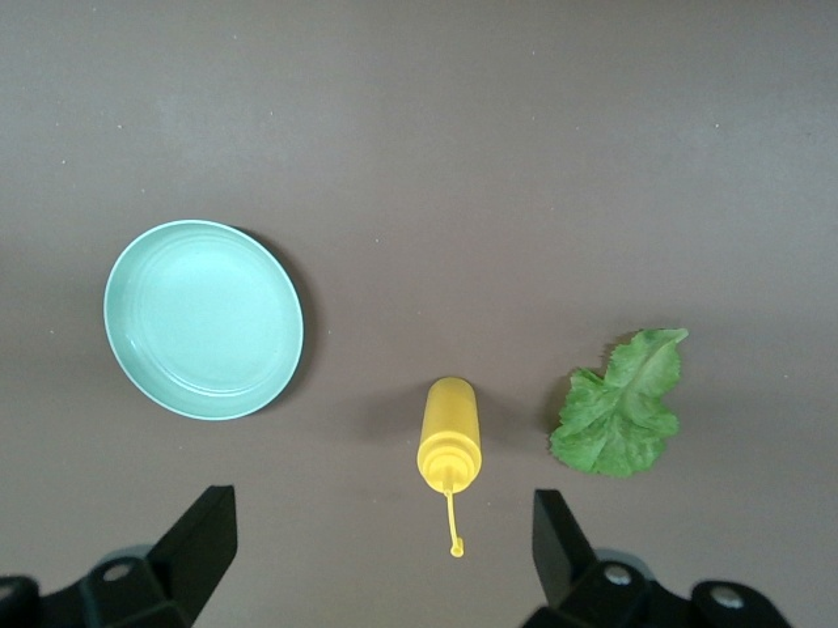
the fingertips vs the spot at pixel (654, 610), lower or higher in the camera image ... higher
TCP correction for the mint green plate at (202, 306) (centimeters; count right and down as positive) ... (-20.4, -2.9)
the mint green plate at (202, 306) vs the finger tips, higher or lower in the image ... higher
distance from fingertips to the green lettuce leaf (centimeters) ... 38.5
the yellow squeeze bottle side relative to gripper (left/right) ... right
